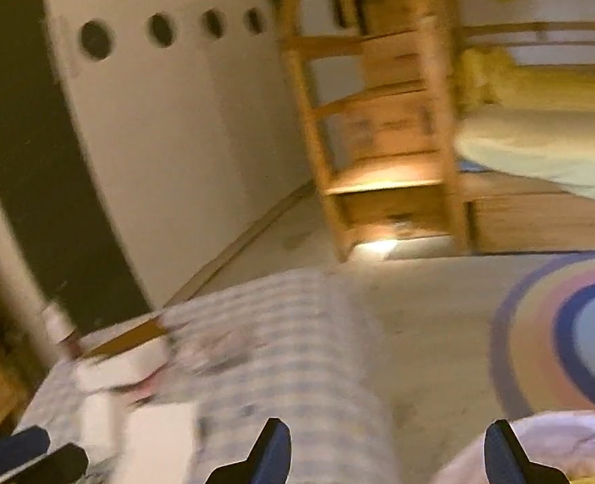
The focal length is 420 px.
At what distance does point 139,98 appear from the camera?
5.037ft

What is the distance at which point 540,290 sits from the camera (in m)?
1.031

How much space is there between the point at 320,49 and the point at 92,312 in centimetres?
122.9

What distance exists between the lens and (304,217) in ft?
7.220

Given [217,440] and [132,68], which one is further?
[132,68]

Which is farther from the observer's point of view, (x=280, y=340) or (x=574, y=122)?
(x=574, y=122)

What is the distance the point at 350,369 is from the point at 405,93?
1400 mm

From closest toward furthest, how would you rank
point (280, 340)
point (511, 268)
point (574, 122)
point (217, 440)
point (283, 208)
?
point (217, 440) → point (280, 340) → point (511, 268) → point (574, 122) → point (283, 208)

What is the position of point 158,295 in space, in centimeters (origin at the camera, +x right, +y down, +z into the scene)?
(-54.7, 18.4, 158.1)

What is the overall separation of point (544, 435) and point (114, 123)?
62.03 inches

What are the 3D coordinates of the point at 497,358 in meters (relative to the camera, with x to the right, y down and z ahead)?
(0.450, 0.257, 0.852)

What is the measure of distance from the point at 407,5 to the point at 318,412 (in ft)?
7.376

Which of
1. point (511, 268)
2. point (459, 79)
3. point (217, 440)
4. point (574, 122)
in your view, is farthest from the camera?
point (459, 79)

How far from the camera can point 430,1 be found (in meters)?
1.117

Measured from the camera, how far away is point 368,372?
42.7 cm

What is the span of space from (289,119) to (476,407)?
209.7cm

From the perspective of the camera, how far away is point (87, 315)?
128.7 centimetres

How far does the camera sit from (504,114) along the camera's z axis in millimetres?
1508

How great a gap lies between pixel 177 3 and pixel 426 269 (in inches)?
63.31

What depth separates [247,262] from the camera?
1.887 meters

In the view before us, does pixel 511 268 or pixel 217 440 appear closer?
pixel 217 440

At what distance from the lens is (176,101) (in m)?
1.713

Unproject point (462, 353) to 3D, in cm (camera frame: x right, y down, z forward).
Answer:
(38.7, 25.8, 91.5)
